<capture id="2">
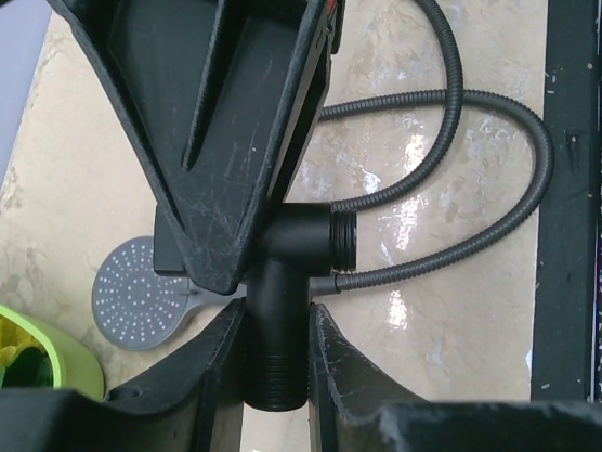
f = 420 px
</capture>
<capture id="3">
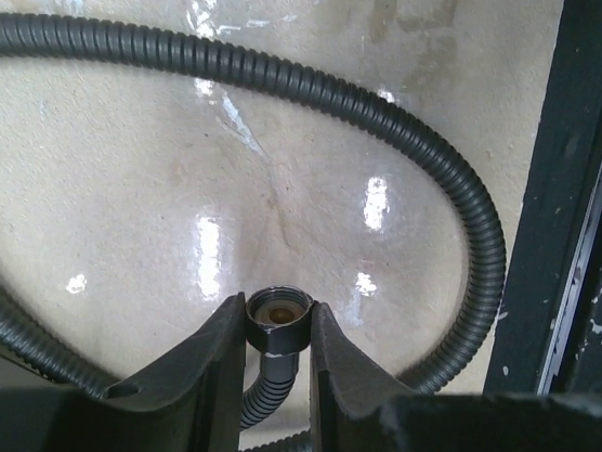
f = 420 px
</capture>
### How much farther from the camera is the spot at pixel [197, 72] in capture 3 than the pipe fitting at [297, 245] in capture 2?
0.029 meters.

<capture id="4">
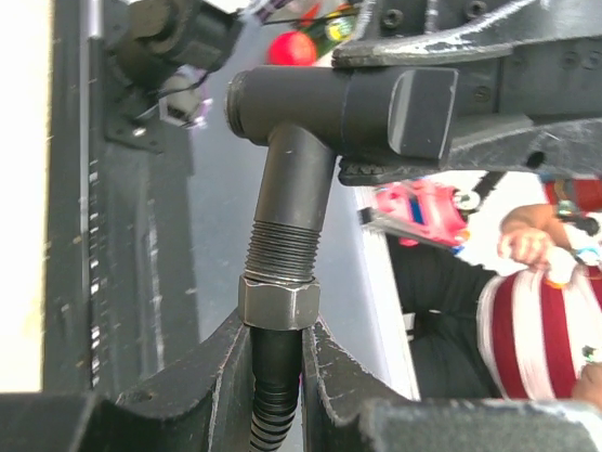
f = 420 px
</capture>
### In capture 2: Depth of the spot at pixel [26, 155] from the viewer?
0.617 meters.

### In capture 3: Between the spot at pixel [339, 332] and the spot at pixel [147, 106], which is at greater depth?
The spot at pixel [147, 106].

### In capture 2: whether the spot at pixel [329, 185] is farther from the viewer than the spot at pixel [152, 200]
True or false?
False.

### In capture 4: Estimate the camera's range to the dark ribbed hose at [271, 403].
0.118 meters.

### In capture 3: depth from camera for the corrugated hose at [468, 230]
0.174 meters.

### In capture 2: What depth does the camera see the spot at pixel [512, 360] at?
0.314 meters.

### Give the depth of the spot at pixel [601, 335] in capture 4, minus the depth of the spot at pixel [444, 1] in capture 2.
0.470 meters.

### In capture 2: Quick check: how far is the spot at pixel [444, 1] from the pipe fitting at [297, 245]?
0.395 meters.

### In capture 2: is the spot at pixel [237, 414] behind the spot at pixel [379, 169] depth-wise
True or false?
False.

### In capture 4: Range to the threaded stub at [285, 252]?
0.114 meters.

